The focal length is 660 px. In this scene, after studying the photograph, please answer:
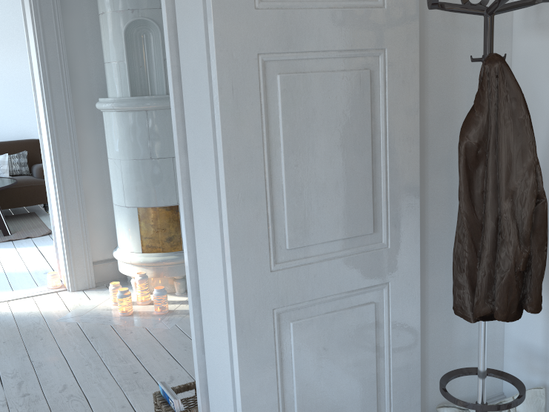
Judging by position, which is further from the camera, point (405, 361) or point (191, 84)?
point (405, 361)

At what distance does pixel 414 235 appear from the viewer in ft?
6.89

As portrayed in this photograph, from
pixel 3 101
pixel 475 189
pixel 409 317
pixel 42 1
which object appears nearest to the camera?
pixel 475 189

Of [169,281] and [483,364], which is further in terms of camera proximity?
[169,281]

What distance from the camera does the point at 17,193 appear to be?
24.0ft

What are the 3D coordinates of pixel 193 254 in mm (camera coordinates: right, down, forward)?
(-267, 159, 2146)

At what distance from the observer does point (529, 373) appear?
2404 millimetres

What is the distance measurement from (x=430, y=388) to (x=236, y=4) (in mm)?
1496

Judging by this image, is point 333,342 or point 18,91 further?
point 18,91

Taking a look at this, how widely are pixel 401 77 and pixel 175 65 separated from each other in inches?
27.0

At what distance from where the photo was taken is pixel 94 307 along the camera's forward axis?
432 centimetres

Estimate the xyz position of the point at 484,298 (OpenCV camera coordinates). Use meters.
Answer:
(0.58, 0.26, 1.80)

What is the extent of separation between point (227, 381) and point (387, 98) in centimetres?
99

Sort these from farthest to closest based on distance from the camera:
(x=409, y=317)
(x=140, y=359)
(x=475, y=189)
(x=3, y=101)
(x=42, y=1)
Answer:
1. (x=3, y=101)
2. (x=42, y=1)
3. (x=140, y=359)
4. (x=409, y=317)
5. (x=475, y=189)

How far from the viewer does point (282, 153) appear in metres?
1.84

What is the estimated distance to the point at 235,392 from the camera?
1917 millimetres

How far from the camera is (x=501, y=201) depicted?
175 cm

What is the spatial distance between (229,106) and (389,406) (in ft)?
3.73

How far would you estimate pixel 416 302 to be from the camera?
7.05 ft

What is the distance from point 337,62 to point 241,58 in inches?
11.9

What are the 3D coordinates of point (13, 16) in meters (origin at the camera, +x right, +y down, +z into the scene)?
(-3.11, -2.26, 7.94)

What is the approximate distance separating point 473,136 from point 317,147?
43 centimetres

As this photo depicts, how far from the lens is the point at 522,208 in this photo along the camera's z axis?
68.0 inches
